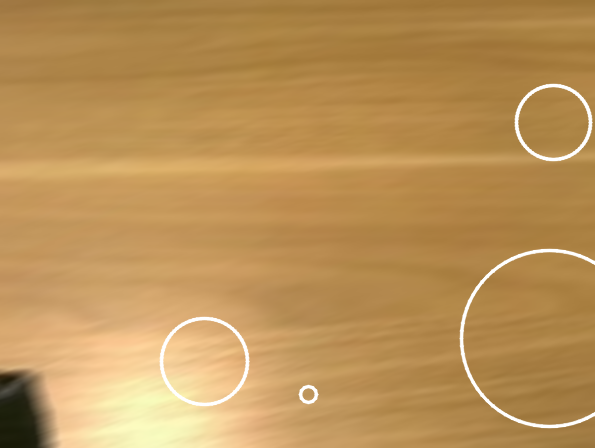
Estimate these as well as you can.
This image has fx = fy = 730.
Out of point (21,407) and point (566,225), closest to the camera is point (21,407).
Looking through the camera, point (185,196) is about 302 millimetres away.
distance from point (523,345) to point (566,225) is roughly 62 millimetres
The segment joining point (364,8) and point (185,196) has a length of 164 millimetres.
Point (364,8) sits 395 millimetres from the camera.
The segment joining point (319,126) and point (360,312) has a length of 103 millimetres.
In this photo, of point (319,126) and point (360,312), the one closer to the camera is point (360,312).
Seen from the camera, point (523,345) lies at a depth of 244 millimetres.
